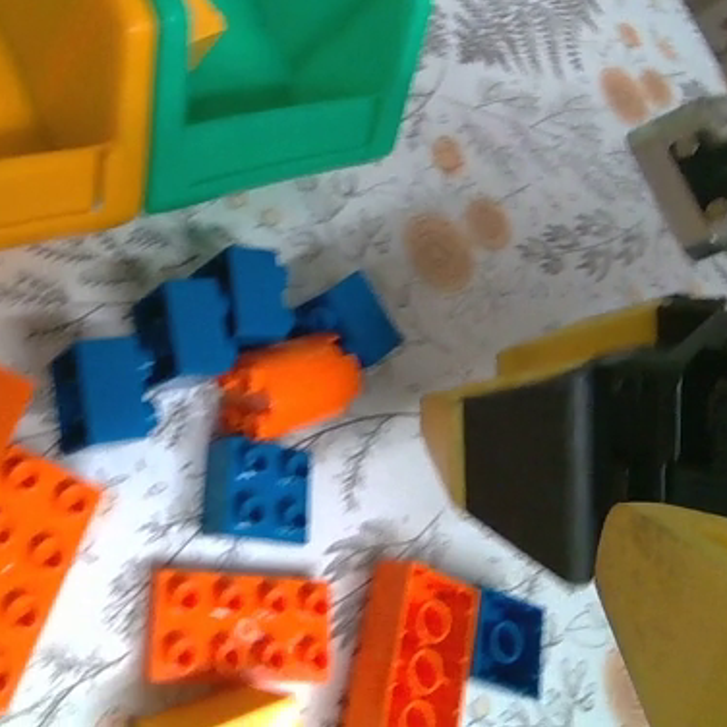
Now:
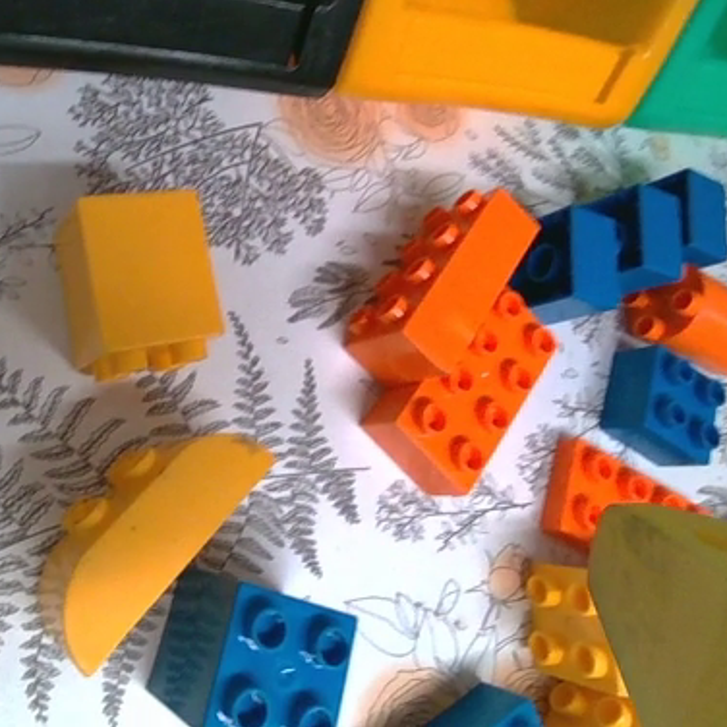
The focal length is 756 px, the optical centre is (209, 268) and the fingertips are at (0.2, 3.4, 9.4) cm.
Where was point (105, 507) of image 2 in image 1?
out of view
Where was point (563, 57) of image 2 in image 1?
[25, 182]
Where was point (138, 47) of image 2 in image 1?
out of view
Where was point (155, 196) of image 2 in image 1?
out of view
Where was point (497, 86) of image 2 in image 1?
out of view
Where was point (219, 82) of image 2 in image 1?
out of view
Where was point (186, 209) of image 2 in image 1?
out of view
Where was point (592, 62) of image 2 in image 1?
[69, 173]
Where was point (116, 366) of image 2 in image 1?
out of view
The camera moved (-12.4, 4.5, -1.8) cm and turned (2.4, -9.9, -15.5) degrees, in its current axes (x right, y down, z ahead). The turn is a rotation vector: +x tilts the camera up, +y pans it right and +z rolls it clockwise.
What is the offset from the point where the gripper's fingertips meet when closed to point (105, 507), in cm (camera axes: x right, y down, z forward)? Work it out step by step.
In image 1: out of view, so can't triangulate
Depth ≈ 17.1 cm
Right of the camera = (x - centre x) * depth / focal length = (105 - 209) * 17.1 / 756 = -2.4 cm
Down from the camera = (y - centre y) * depth / focal length = (507 - 268) * 17.1 / 756 = 5.4 cm
From the fingertips = (right, down, depth) - fingertips = (-2.4, 5.4, 17.1) - (0.2, 3.4, 9.4) = (-2.6, 2.0, 7.7) cm
Between the fingers? no
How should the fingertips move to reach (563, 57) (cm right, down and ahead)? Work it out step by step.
In image 1: (25, 182)
Lens distortion: small
Without the rotation = (25, 182) rotated by (-2.4, 9.9, 15.5) degrees = (182, 188)
Shift in x = 182 - 563 = -381 px
Pixels from centre = 182 - 209 = -27 px
Depth = (focal length * move right - pixels from centre * move ahead) / shift = (756 * (-12.4) - (-27) * (-1.8)) / (-381) = (-9374.4 - 48.6) / (-381) = -9423 / (-381) = 24.7 cm
Right of the camera ≈ 11.7 cm
Down from the camera ≈ -7.0 cm
From the fingertips = (right, down, depth) - fingertips = (11.7, -7.0, 24.7) - (0.2, 3.4, 9.4) = (11.5, -10.4, 15.3) cm
Between the fingers? no
